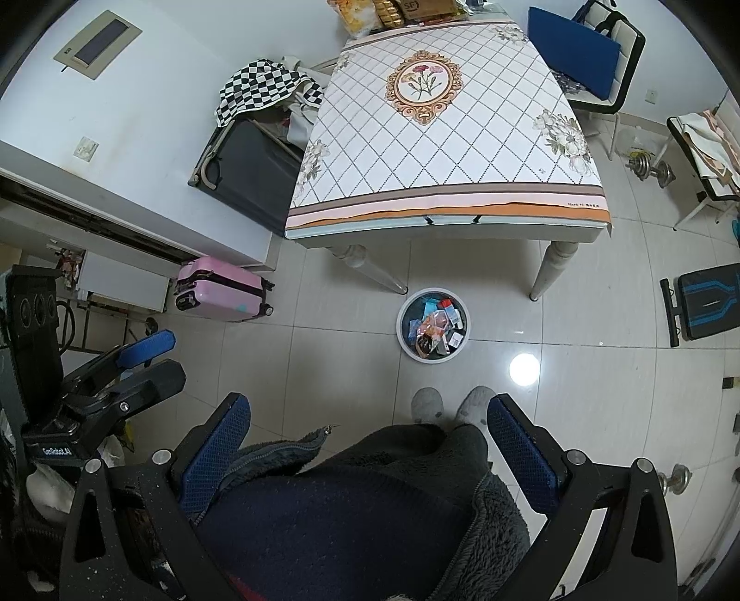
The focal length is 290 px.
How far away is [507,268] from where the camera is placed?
1064mm

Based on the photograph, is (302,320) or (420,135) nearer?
(420,135)

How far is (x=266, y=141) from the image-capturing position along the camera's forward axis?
115.3cm

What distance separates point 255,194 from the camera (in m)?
1.231

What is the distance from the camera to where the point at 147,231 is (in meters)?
1.051

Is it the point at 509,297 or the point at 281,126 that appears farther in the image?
the point at 281,126

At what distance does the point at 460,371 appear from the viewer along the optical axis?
1.071 m

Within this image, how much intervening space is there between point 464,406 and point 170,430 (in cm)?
225.6

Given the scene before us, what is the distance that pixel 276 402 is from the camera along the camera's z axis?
1.395 metres

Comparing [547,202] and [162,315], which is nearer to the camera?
[547,202]

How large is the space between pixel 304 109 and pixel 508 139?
1.035 m

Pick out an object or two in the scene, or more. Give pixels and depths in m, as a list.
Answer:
- wrappers (434, 328): 0.835 m

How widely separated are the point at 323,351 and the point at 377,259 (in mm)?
500

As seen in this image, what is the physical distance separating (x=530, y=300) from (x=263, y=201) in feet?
4.270

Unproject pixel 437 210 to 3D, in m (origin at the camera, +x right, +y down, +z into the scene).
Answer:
(0.126, -0.187, 0.477)

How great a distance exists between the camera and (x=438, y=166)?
1.615ft

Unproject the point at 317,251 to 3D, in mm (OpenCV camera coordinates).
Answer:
(-260, -334, 1472)

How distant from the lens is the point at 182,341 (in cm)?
189.3
